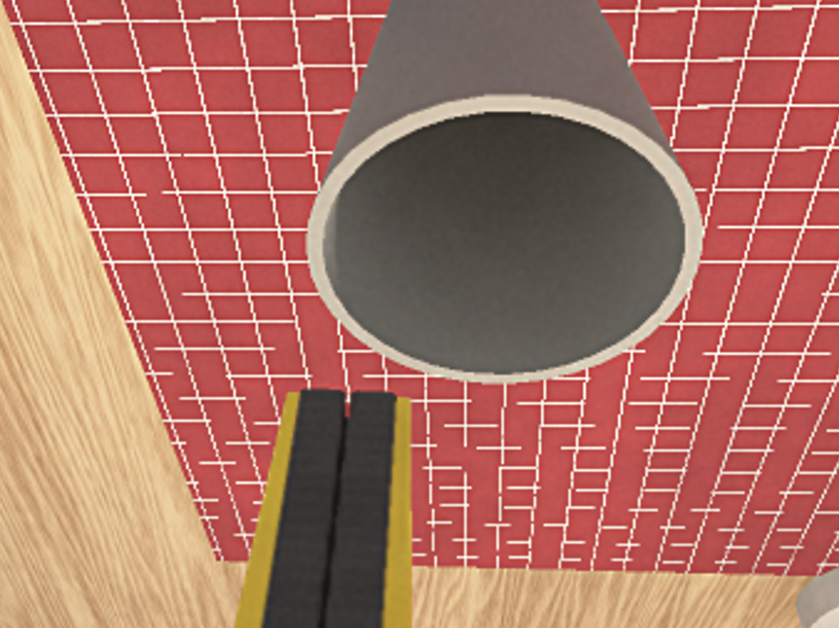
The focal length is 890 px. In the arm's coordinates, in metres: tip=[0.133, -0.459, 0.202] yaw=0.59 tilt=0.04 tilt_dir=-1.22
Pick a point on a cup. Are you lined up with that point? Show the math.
Cup: at (500, 194)
Where the gripper would land: (396, 34)
Error right in the picture ≈ 0.027 m
Error up in the picture ≈ -0.029 m
Picture right, in the arm's axes = (cos(yaw), sin(yaw)) = (cos(0.59), sin(0.59)) = (0.831, 0.556)
Picture up, in the arm's axes = (-sin(yaw), cos(yaw)) = (-0.556, 0.831)
Move = error right × picture right + error up × picture up = 0.027 × (0.831, 0.556) + (-0.029) × (-0.556, 0.831) = (0.039, -0.009) m
Goal = tip + move = (0.133, -0.459) + (0.039, -0.009) = (0.172, -0.468) m
Length of the move = √(0.039² + (-0.009)²) = 0.040 m
Lined up (within 0.02 m)? 0.040 ≥ 0.02, so no
